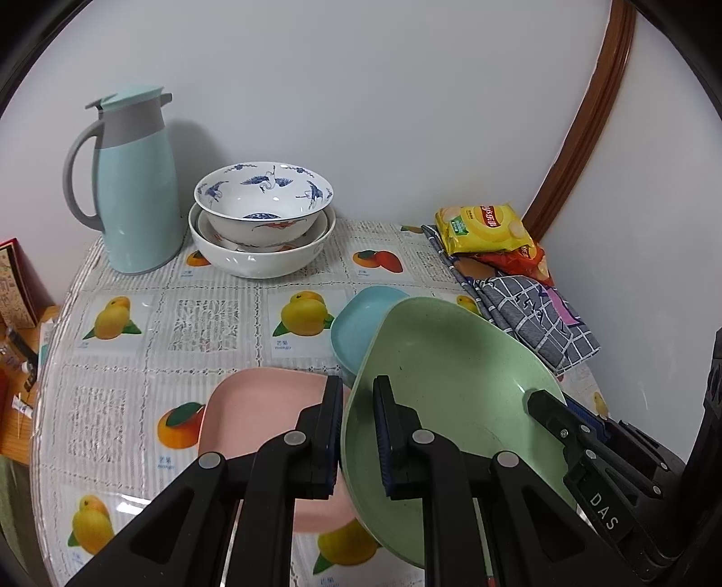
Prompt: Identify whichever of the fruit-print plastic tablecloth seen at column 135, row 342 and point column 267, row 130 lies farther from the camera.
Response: That would be point column 267, row 130.

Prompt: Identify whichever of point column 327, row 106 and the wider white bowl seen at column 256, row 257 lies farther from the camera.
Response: That would be point column 327, row 106.

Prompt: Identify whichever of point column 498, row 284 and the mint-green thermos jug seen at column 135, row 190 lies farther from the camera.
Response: That would be point column 498, row 284.

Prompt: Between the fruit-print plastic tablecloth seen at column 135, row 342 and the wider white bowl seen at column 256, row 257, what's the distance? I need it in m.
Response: 0.170 metres or so.

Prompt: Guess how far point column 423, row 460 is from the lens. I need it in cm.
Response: The camera is 6.8 centimetres from point column 423, row 460.

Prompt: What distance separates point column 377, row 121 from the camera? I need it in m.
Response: Approximately 0.374 metres.

